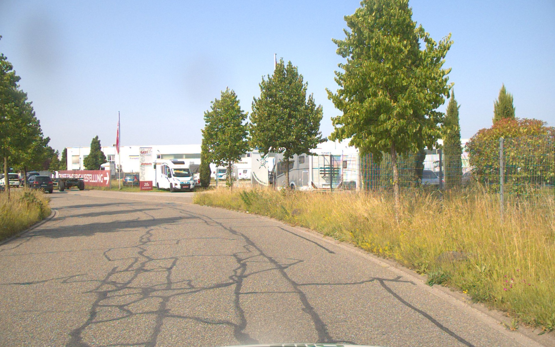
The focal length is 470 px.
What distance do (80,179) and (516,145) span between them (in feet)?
159

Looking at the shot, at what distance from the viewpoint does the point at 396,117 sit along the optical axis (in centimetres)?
981

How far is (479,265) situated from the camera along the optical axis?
19.8 ft

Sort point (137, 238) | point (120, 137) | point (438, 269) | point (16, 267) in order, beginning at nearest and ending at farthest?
point (438, 269), point (16, 267), point (137, 238), point (120, 137)

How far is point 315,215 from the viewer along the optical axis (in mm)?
12889

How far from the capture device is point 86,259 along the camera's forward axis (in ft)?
27.1

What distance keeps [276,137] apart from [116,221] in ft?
20.4

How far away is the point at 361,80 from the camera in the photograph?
33.5ft

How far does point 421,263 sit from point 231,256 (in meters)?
3.20

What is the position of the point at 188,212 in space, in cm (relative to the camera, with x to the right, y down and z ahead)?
(-358, 153, 1788)

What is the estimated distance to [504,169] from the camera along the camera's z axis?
11112mm

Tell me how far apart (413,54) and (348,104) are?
1.83 m

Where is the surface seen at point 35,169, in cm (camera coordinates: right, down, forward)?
(-1205, -6, 2282)

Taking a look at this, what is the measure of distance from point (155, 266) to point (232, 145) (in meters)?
16.4

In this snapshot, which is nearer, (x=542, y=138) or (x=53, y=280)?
(x=53, y=280)

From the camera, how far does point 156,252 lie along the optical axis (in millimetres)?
8736

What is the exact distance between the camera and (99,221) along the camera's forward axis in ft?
49.1

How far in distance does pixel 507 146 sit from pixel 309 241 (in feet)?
17.6

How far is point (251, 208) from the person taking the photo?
59.8 ft

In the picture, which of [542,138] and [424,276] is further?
[542,138]

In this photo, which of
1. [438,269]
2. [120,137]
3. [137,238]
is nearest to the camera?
[438,269]

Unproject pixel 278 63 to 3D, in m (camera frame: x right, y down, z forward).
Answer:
(-0.13, -3.87, 17.72)
